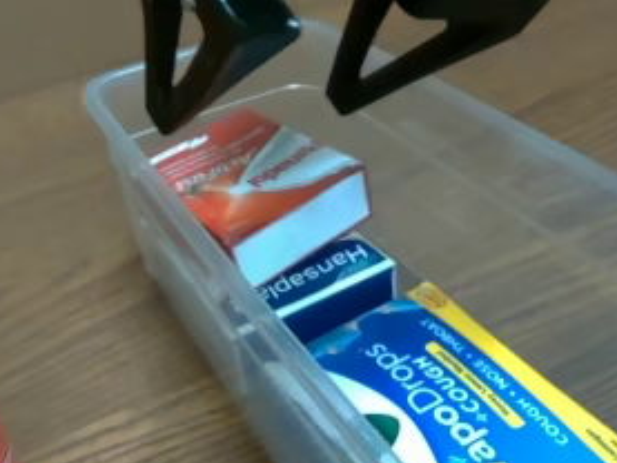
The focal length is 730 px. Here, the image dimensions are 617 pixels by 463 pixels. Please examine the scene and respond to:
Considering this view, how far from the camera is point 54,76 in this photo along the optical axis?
58.9 centimetres

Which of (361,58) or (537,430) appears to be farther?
(361,58)

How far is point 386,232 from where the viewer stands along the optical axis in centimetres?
38.6

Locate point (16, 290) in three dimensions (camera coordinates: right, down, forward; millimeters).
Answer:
(-157, 31, 375)

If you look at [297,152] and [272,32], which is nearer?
[272,32]

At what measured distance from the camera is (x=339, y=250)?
308mm

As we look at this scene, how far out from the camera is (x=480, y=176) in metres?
0.315

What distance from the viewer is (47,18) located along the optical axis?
1.853 feet

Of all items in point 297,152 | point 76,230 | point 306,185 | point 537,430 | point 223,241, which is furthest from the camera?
point 76,230

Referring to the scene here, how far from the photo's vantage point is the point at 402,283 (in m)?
0.362

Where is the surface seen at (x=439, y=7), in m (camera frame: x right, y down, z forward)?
(0.037, -0.065, 0.222)

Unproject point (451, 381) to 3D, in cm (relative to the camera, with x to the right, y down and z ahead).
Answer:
(3.7, 4.0, 19.3)

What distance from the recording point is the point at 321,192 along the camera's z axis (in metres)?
0.296

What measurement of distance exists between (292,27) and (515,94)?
365 mm

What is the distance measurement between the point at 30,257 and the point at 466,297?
0.238 m

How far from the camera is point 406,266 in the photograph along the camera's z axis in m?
0.374

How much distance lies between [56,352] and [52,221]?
118 millimetres

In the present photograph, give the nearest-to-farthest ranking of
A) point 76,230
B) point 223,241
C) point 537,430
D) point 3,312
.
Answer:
point 537,430 → point 223,241 → point 3,312 → point 76,230

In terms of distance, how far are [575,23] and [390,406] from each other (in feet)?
1.668

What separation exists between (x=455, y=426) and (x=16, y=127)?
1.478 ft

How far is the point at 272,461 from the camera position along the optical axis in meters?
0.276

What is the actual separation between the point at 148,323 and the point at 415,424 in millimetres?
196

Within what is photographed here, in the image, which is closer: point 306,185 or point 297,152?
point 306,185
